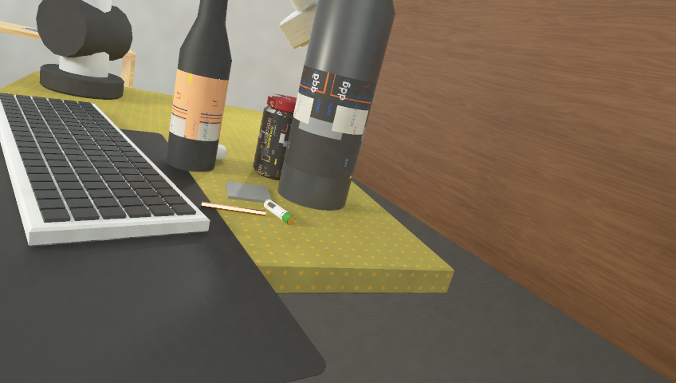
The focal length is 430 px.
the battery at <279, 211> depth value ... 45 cm
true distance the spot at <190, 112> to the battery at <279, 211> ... 17 cm
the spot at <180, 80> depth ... 50 cm
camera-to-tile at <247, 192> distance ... 49 cm
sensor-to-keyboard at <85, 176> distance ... 39 cm
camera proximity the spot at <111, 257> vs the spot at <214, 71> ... the spot at <111, 257>
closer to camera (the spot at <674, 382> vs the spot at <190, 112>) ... the spot at <190, 112>
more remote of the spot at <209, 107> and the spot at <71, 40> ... the spot at <71, 40>
